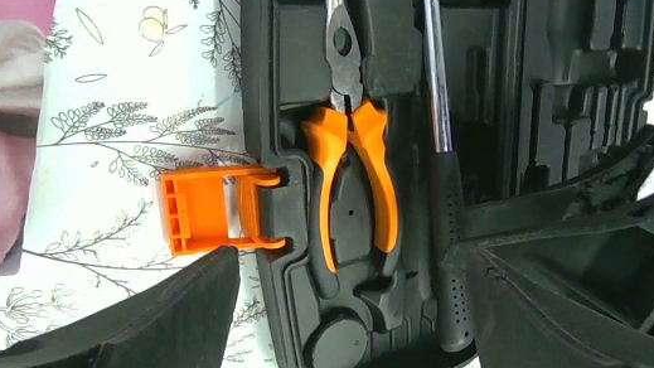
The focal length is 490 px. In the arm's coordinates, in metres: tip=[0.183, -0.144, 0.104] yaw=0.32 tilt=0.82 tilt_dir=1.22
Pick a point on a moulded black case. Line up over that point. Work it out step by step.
Moulded black case: at (258, 74)
Spot straight below the gripper: (261, 203)
Error right in the picture ≈ 0.001 m
Error up in the picture ≈ 0.051 m
Picture right, in the arm's axes = (cos(yaw), sin(yaw)) = (cos(0.32), sin(0.32)) = (0.949, 0.315)
Picture up, in the arm's axes = (-sin(yaw), cos(yaw)) = (-0.315, 0.949)
Move = error right × picture right + error up × picture up = 0.001 × (0.949, 0.315) + 0.051 × (-0.315, 0.949) = (-0.015, 0.049) m
New position = tip + move = (0.183, -0.144) + (-0.015, 0.049) = (0.168, -0.095) m
Length of the move = √((-0.015)² + 0.049²) = 0.051 m
Lined up already (within 0.02 m)? 0.051 ≥ 0.02, so no
